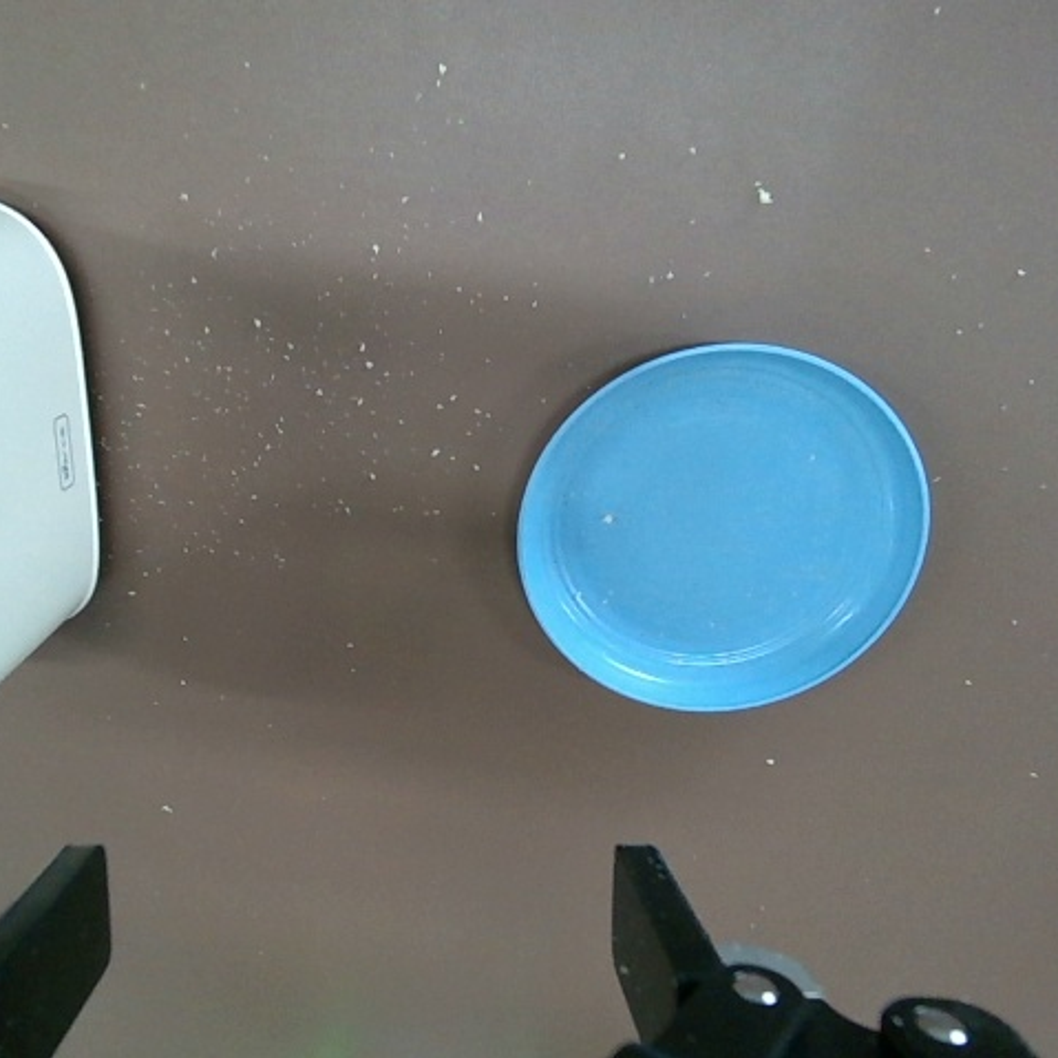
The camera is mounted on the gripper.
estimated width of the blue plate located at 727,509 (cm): 20
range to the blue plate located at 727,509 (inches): 17
